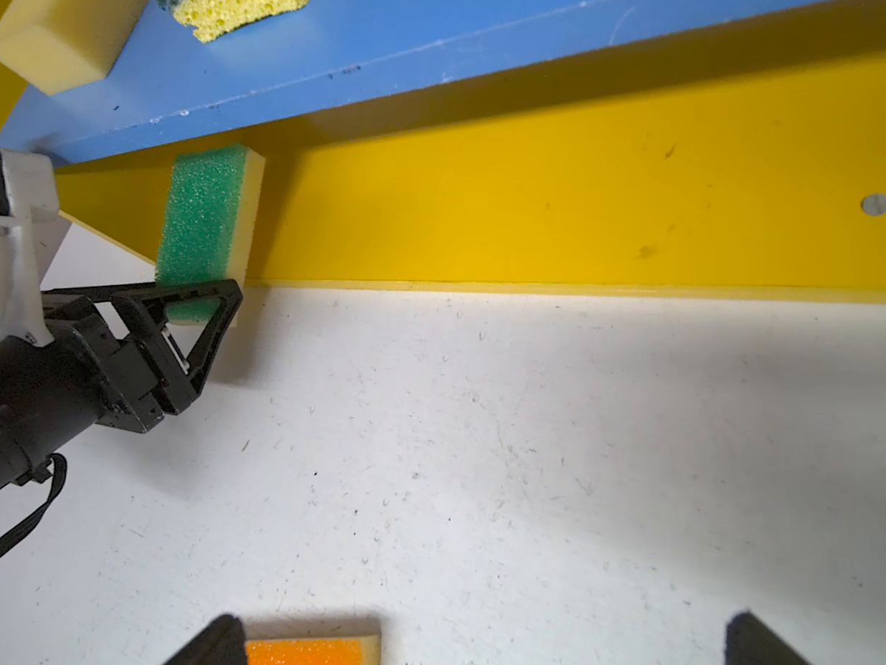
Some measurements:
**Which sideways direction, as seen in the image, moves the gripper away from the yellow sponge at (x=60, y=36)?**
right

**Which way should the gripper move sideways to line up with the green-topped sponge at (x=213, y=197), left or right?**
left

**Which way in the image, up or down, should the robot move the green-topped sponge at (x=213, y=197) to put it at the yellow sponge at (x=60, y=36)?**
up

